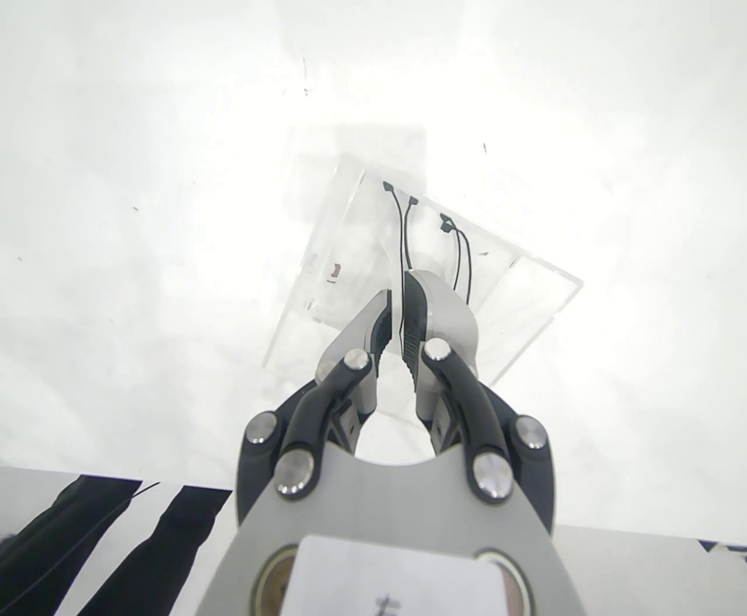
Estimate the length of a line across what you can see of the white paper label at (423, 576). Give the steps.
Actual span: about 3.6 cm
Edges: (290, 576), (503, 576)
Span in the image = 503 - 290 = 213 px
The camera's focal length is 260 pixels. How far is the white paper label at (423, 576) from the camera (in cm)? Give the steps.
Depth = focal length * actual span / span in the image = 260 * 3.6 / 213 = 4.4 cm
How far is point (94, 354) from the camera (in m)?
0.163
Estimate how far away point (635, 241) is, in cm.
12.5
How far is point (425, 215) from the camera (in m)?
0.123
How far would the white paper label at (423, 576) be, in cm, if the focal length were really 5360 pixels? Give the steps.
Depth = focal length * actual span / span in the image = 5360 * 3.6 / 213 = 90.6 cm
